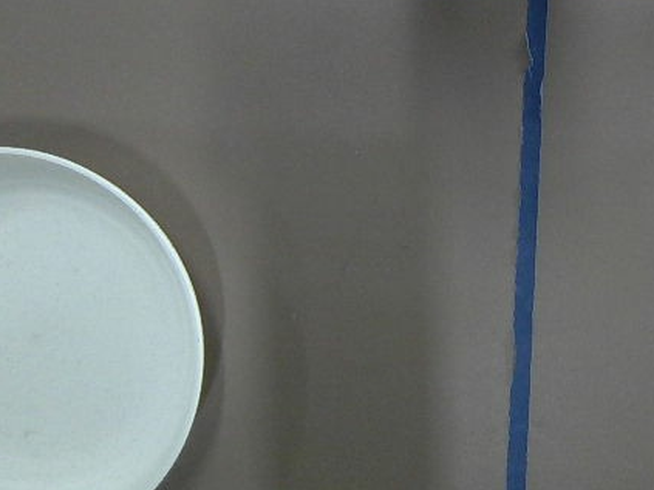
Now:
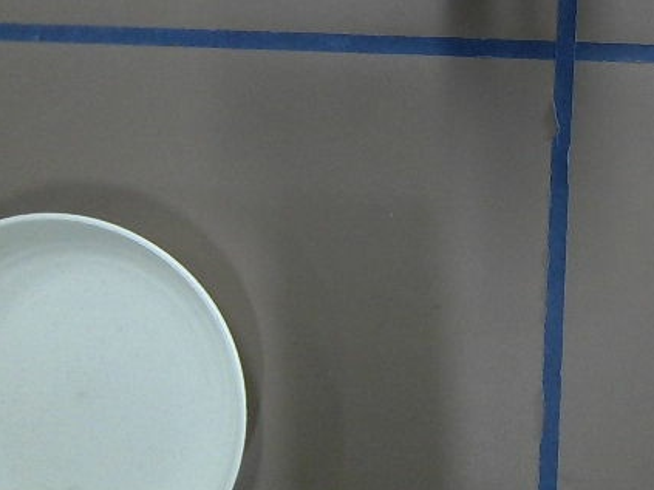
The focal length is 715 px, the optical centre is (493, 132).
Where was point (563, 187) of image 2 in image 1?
[536, 123]
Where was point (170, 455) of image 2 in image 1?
[131, 399]
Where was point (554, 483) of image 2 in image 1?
[525, 429]
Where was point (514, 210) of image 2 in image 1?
[484, 147]
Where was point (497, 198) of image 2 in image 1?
[466, 135]
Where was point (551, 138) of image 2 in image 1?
[523, 71]
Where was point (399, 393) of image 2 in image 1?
[366, 336]
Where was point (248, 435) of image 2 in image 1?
[210, 379]
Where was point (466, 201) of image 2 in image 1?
[434, 138]
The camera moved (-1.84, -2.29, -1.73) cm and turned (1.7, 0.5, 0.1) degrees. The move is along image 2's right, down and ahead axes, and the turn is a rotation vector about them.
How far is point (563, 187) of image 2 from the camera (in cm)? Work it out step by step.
In image 1: (536, 123)
Lens distortion: small
With the camera's turn undone = (536, 123) rotated by (-1.7, -0.5, -0.1) degrees = (530, 144)
Shift in y = 144 - 187 = -43 px
Pixels from centre = 144 - 132 = 12 px
Depth = (focal length · move down - pixels from centre · move ahead) / shift = (715 · (-2.29) - 12 · (-1.73)) / (-43) = (-1637.35 - (-20.76)) / (-43) = -1616.59 / (-43) = 37.6 cm
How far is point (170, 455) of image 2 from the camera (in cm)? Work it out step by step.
In image 1: (131, 399)
Lens distortion: small
With the camera's turn undone = (131, 399) rotated by (-1.7, -0.5, -0.1) degrees = (119, 425)
Shift in x = 119 - 170 = -51 px
Pixels from centre = 119 - 493 = -374 px
Depth = (focal length · move right - pixels from centre · move ahead) / shift = (715 · (-1.84) - (-374) · (-1.73)) / (-51) = (-1315.6 - 647.02) / (-51) = -1962.62 / (-51) = 38.5 cm
